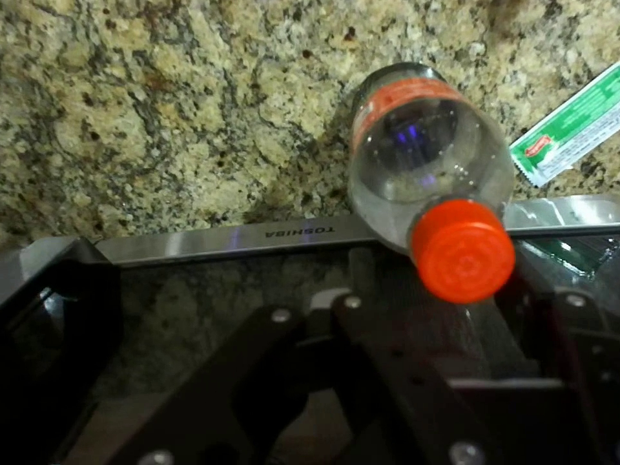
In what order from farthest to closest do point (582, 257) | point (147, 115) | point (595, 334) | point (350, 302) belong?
1. point (147, 115)
2. point (582, 257)
3. point (350, 302)
4. point (595, 334)

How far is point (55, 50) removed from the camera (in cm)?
34.3

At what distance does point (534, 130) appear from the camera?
334 mm

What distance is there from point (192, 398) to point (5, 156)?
0.365 meters

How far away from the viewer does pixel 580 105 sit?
0.324 metres

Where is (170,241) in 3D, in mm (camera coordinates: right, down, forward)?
(-97, 6, 343)

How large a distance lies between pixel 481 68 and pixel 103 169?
0.952 ft

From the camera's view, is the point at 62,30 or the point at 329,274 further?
the point at 62,30

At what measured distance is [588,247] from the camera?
0.272 meters

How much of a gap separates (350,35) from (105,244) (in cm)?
22.6

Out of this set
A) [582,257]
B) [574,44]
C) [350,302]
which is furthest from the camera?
[574,44]

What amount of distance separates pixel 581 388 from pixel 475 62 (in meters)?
0.288

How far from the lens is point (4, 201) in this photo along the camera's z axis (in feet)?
1.307

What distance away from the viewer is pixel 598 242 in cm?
27.6

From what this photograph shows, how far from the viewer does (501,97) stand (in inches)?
12.95

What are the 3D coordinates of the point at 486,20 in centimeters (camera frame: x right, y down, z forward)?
(11.9, -14.2, 30.9)

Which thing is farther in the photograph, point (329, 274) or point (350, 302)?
point (329, 274)

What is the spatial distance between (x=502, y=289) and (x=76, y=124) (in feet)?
1.078

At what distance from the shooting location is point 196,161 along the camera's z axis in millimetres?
370

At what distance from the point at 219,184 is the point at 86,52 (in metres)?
0.125

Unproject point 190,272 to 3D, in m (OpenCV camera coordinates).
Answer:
(-0.077, 0.026, 0.316)

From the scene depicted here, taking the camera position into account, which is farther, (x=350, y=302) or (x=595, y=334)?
(x=350, y=302)

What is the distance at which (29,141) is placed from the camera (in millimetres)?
374
